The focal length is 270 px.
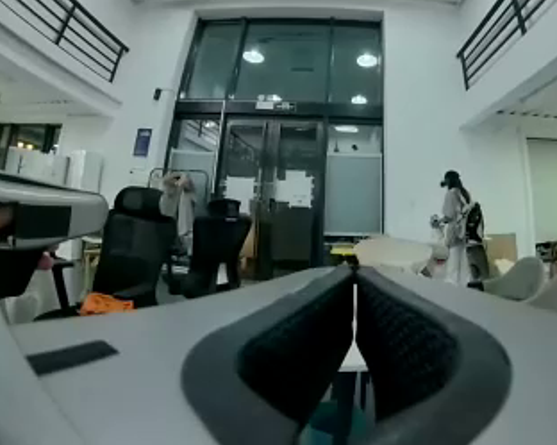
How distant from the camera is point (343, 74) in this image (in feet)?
12.465

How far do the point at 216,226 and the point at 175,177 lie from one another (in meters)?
2.188

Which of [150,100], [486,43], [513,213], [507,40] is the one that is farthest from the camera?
[150,100]

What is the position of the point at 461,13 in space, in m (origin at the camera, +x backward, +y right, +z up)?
(-2.768, 2.853, 3.295)

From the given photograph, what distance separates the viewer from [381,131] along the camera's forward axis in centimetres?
370.5

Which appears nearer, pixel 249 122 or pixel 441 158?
pixel 441 158

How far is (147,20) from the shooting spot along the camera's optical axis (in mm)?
4160

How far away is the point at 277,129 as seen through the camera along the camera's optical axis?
4022 mm

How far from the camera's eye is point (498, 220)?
3.070 meters

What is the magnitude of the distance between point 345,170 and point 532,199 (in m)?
3.024

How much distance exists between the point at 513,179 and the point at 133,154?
230.34 inches

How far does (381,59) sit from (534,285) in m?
4.018

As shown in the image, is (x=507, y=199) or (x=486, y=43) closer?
(x=486, y=43)

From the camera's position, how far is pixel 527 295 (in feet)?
3.764

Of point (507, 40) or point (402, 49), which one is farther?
point (402, 49)

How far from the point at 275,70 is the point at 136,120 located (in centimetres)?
243.4

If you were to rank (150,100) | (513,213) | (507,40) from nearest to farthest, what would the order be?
1. (507,40)
2. (513,213)
3. (150,100)

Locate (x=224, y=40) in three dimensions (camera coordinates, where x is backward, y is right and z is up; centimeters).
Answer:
(-427.3, -117.8, 316.4)

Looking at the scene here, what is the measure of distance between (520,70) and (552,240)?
9.844ft

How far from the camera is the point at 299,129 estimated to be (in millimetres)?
3969

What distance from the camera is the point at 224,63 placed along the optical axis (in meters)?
4.271

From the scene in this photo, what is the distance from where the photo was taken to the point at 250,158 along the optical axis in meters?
4.156

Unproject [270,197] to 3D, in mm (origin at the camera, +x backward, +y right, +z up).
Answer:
(-4117, -123, 363)
